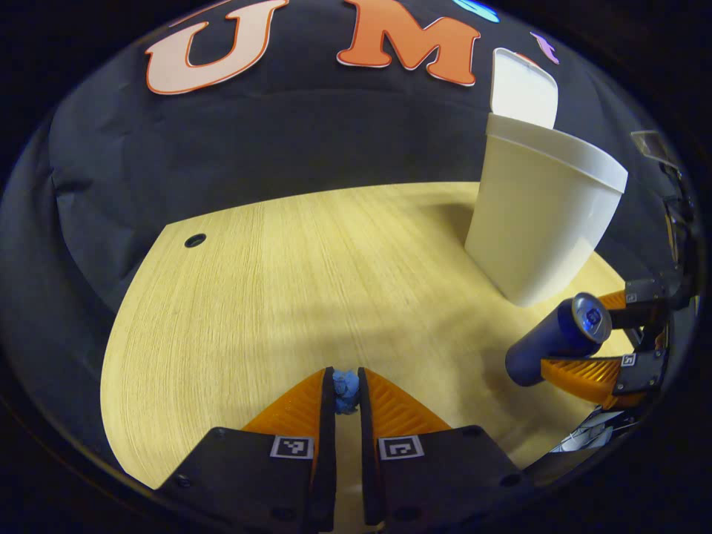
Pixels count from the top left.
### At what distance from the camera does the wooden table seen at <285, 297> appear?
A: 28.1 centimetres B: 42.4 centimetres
B

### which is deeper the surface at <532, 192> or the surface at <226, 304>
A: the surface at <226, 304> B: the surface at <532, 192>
A

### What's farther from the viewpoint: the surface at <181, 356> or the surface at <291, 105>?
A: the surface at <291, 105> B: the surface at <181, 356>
A

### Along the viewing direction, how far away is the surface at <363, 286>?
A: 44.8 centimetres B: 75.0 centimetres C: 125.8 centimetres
A

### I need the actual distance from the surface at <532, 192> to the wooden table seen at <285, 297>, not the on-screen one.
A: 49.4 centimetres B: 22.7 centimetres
A

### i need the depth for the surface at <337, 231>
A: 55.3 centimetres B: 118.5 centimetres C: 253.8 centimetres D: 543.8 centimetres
A

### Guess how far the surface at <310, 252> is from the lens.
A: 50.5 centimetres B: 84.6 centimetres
A

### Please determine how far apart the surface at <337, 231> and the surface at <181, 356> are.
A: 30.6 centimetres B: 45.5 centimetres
B

